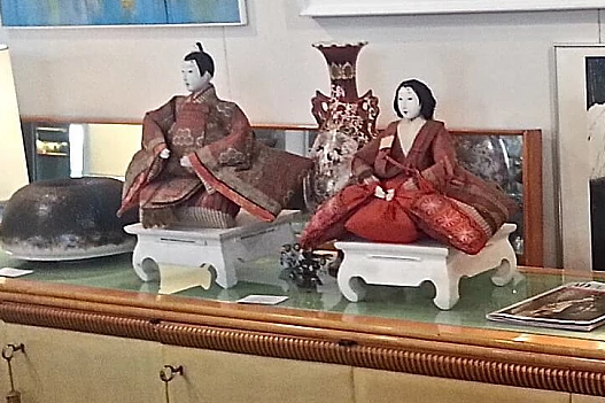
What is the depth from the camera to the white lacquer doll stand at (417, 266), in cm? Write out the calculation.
Edge pixels: (336, 280), (517, 262)
Real size parallel to the image plane ≈ 31.9 cm
Apparent size = √((517 − 336)² + (280 − 262)²) = 182 px
Focal length ≈ 1390 px
Depth = focal length × real size ÷ apparent size = 1390 × 31.9 ÷ 182 = 243.6 cm
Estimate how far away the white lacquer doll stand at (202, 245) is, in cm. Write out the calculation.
Edge pixels: (132, 253), (294, 240)
Real size parallel to the image plane ≈ 31.2 cm
Apparent size = √((294 − 132)² + (253 − 240)²) = 163 px
Depth = focal length × real size ÷ apparent size = 1390 × 31.2 ÷ 163 = 266.1 cm
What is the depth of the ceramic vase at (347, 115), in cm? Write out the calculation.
Edge pixels: (322, 43), (315, 208)
Real size parallel to the image plane ≈ 30.7 cm
Apparent size = √((322 − 315)² + (208 − 43)²) = 165 px
Depth = focal length × real size ÷ apparent size = 1390 × 30.7 ÷ 165 = 258.6 cm
